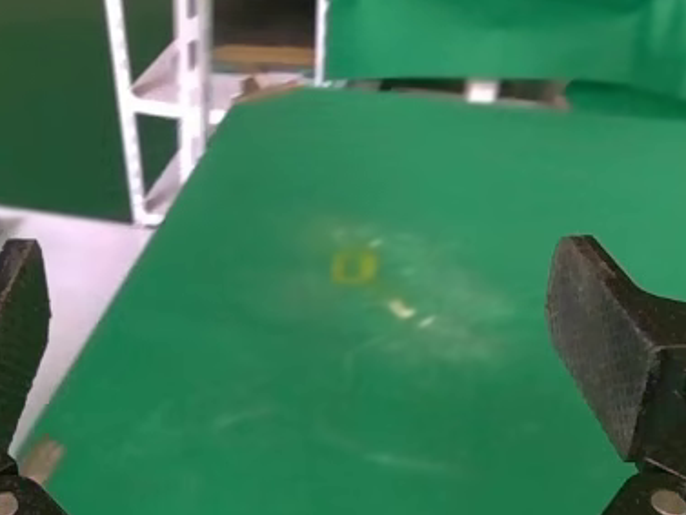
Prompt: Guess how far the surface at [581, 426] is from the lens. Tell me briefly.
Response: From the viewpoint of this photo, the surface at [581, 426] is 0.493 metres away.

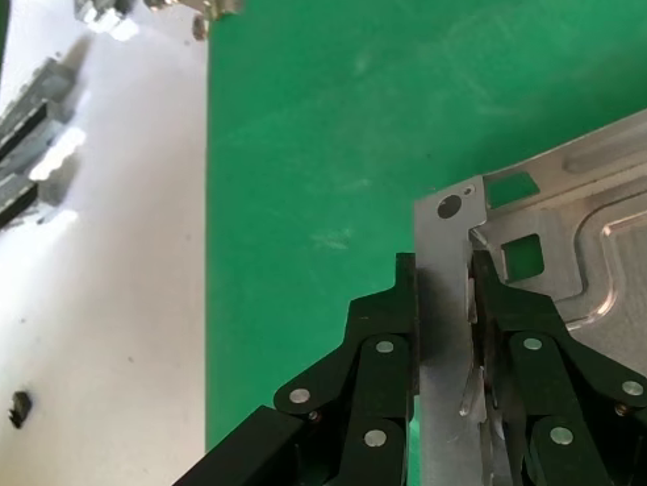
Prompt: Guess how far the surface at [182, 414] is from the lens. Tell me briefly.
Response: From the viewpoint of this photo, the surface at [182, 414] is 0.397 metres away.

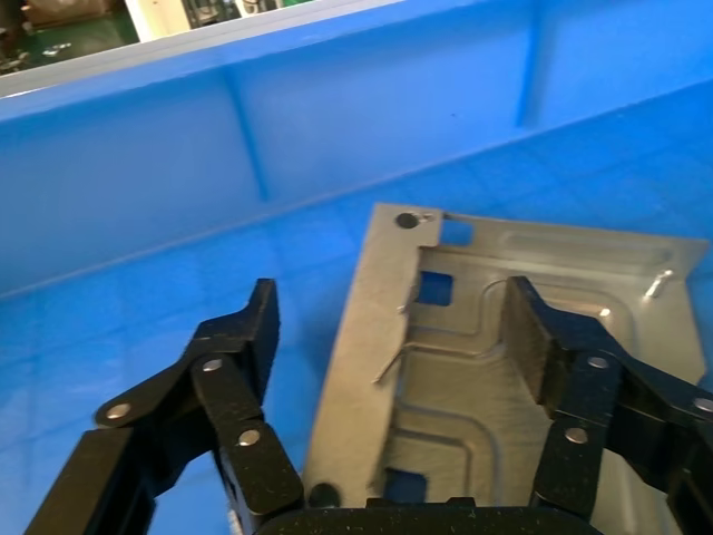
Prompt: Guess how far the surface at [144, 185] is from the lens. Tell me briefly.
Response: From the viewpoint of this photo, the surface at [144, 185] is 0.217 metres away.

